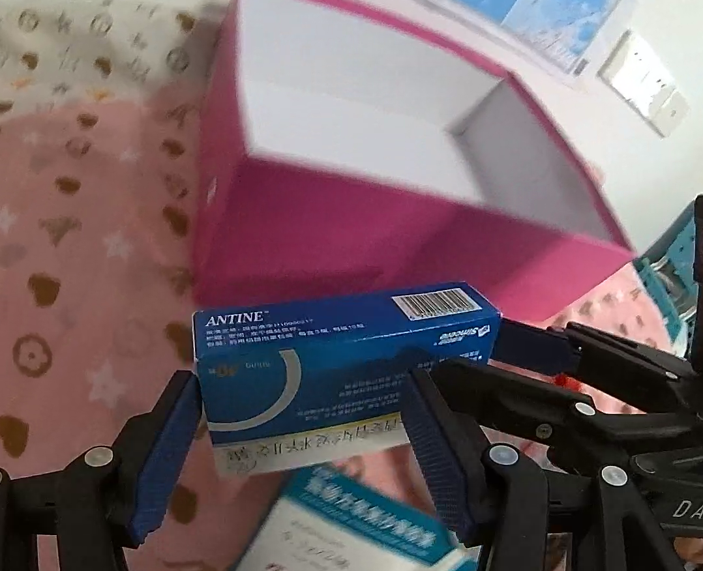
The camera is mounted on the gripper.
Depth reading at the point at <571, 287>? Tell me briefly. Answer: 267 mm.
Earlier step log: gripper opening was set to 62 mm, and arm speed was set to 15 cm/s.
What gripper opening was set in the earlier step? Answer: 62 mm
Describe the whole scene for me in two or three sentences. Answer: A black gripper has a small blue printed box between its jaws, above a pink patterned cloth. An open, empty-looking pink box with a white inside stands behind it, and another teal and white package lies below. A white wall with a socket or switch panel is in the background.
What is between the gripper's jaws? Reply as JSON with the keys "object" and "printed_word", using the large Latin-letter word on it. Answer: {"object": "small blue box", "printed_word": "ANTINE"}
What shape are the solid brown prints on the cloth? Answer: Hearts
